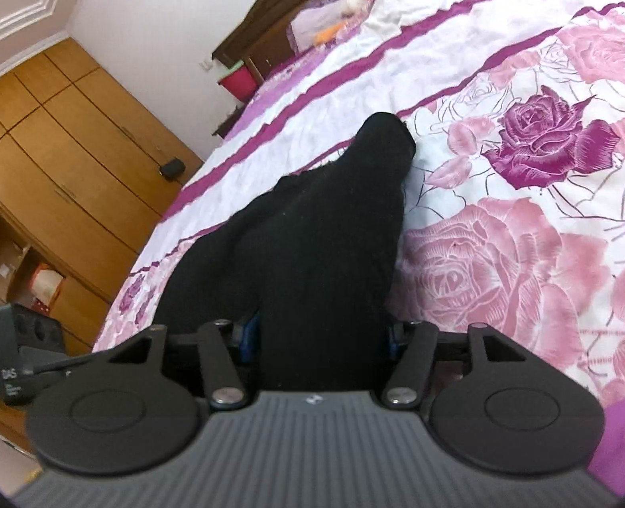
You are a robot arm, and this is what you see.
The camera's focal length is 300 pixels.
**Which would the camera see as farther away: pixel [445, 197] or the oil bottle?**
oil bottle not found

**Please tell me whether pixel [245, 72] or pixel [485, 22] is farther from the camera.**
pixel [245, 72]

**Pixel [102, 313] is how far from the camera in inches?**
64.8 inches

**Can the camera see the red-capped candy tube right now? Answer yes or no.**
no

